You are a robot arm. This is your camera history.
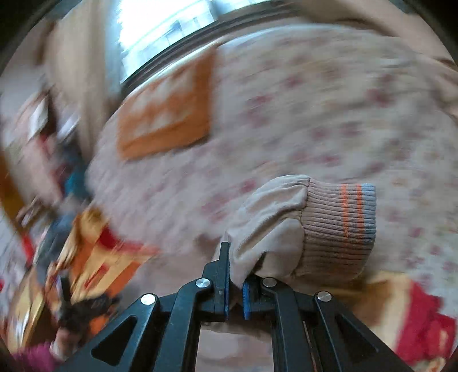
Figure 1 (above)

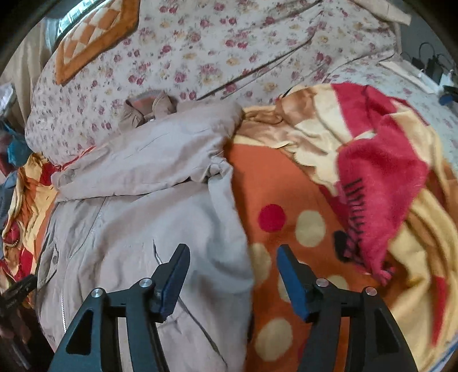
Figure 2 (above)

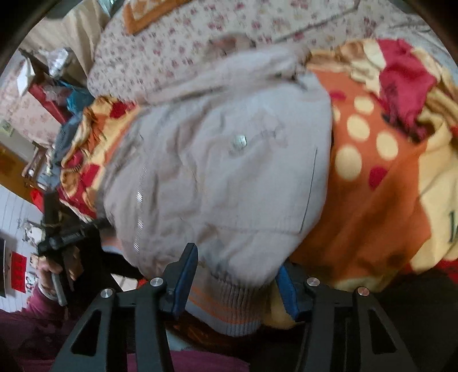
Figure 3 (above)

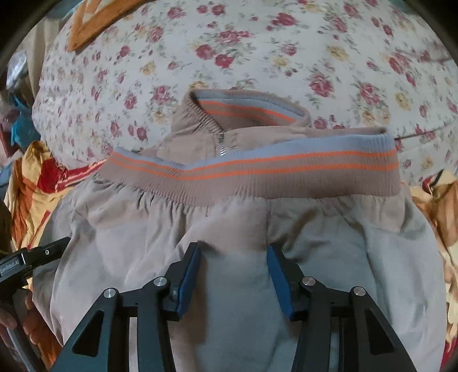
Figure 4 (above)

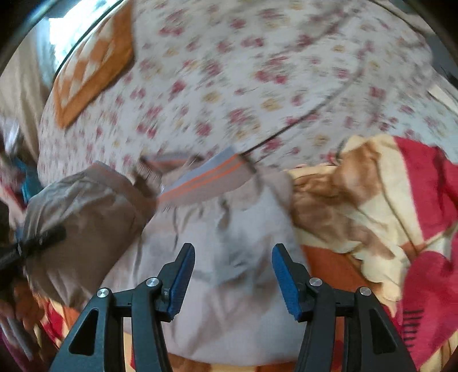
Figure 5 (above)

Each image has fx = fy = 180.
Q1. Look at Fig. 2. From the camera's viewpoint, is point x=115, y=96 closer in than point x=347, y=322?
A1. Nope

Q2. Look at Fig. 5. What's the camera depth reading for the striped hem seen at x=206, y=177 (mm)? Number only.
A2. 258

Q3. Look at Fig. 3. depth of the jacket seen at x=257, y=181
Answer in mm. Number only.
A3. 147

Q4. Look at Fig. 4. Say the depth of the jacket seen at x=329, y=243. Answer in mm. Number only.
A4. 105

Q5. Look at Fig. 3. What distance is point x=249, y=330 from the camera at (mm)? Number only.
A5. 117

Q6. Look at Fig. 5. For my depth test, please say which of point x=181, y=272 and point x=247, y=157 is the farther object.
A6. point x=247, y=157

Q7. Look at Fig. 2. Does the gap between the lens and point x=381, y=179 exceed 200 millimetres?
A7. Nope

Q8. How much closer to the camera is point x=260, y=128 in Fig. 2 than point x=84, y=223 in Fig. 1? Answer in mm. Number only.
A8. 306

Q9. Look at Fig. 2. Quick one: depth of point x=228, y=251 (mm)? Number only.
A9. 144

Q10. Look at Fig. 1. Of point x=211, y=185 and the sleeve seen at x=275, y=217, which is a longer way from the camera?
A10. point x=211, y=185

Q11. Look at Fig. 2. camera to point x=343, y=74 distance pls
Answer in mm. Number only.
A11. 241

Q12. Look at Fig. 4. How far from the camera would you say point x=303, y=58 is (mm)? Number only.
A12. 134

